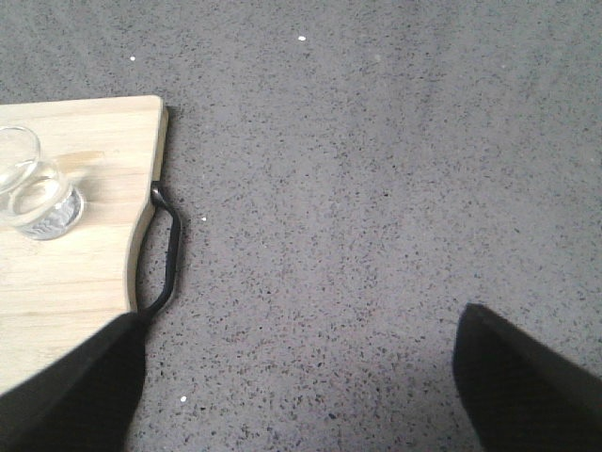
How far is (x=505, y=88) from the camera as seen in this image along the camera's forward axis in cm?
37.8

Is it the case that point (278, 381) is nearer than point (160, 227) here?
Yes

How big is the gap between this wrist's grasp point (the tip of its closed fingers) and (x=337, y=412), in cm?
16.0

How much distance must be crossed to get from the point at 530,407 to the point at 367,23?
15.98 inches

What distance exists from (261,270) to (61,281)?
123 millimetres

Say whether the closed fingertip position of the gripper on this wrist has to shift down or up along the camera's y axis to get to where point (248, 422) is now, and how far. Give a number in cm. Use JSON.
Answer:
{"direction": "down", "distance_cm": 8.2}

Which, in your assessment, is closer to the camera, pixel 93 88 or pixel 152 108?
pixel 152 108

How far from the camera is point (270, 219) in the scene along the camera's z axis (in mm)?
323

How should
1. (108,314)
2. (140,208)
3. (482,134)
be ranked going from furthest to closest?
(482,134) → (140,208) → (108,314)

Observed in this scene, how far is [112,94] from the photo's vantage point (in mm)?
395

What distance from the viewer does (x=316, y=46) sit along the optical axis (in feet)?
1.362

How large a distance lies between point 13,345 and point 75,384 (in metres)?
0.228

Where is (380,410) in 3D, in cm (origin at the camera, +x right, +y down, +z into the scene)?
(4.2, 10.7, 25.6)

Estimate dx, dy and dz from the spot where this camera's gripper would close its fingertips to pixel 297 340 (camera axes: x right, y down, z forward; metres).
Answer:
(-0.005, 0.043, 0.161)

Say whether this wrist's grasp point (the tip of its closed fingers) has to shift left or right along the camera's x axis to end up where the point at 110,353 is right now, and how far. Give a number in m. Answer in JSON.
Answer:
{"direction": "left", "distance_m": 0.040}

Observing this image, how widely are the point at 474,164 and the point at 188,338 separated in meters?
0.233

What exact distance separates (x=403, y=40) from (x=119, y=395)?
0.391 metres

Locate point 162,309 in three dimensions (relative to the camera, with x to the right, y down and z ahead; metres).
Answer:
(-0.090, 0.059, 0.292)

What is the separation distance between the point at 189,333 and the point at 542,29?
0.390 metres

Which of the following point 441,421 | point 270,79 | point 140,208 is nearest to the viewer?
point 441,421

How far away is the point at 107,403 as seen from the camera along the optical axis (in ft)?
0.308

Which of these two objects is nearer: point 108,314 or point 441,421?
point 441,421

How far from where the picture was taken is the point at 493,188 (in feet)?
1.077

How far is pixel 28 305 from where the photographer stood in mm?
279

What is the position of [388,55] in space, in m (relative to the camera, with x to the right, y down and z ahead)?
(0.073, -0.141, 0.405)

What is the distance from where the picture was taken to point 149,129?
1.141 ft

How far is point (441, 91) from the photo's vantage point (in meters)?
0.379
